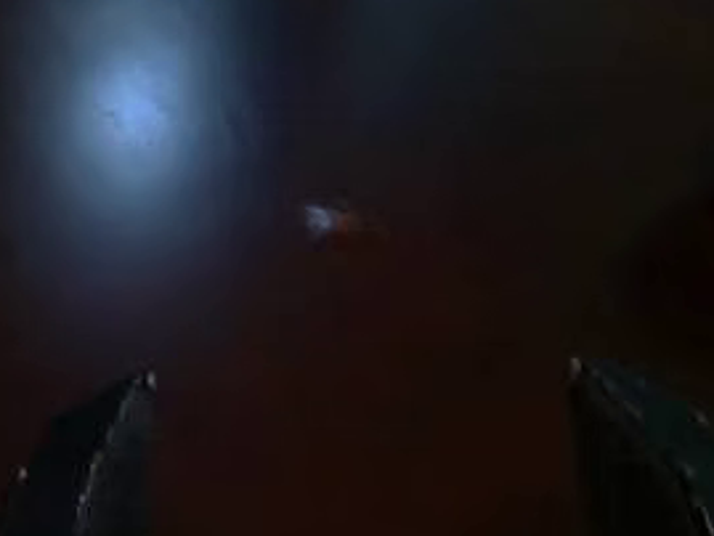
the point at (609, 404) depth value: 9.8 cm.
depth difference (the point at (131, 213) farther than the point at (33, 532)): 30.0 cm.
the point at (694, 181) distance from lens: 48.7 cm.
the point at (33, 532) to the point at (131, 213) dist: 30.7 cm.
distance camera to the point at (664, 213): 46.5 cm.
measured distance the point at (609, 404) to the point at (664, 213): 38.3 cm.
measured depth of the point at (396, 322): 37.8 cm.
